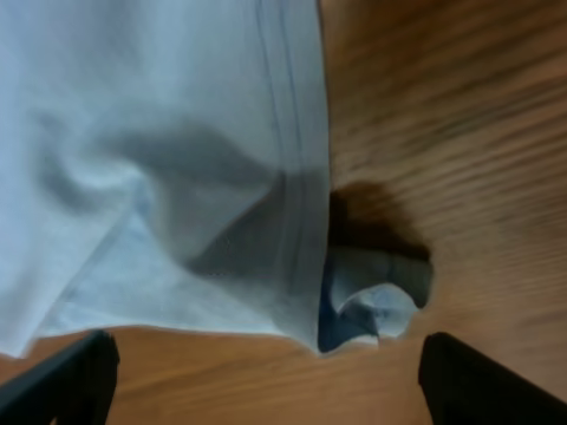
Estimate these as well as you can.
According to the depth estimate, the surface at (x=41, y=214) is 6.3 inches from the camera.
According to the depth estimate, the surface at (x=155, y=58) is 4.4 inches from the camera.
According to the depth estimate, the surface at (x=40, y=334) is 8.9 inches from the camera.
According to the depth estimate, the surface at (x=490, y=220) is 5.1 inches from the camera.
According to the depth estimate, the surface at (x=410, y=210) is 5.2 inches from the camera.
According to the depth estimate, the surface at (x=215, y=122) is 4.8 inches from the camera.
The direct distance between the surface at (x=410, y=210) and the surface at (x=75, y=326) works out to 7.5 inches.
